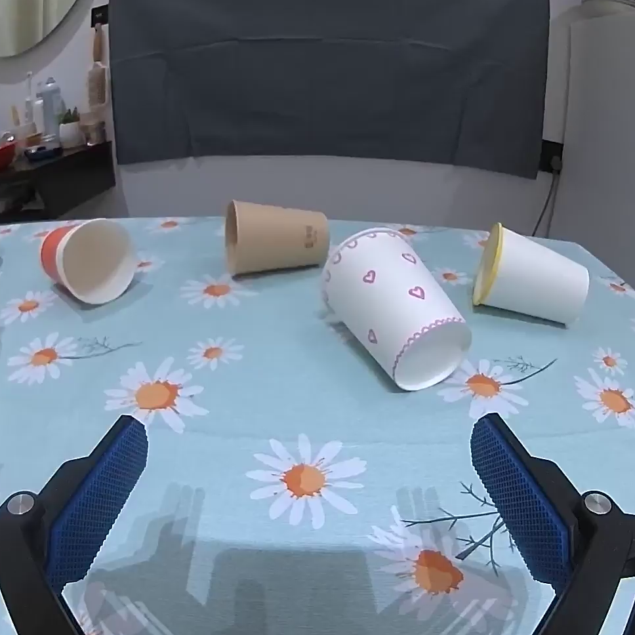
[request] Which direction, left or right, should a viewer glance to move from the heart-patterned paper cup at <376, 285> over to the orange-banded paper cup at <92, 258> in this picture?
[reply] Left
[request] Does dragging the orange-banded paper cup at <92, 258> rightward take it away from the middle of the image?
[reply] No
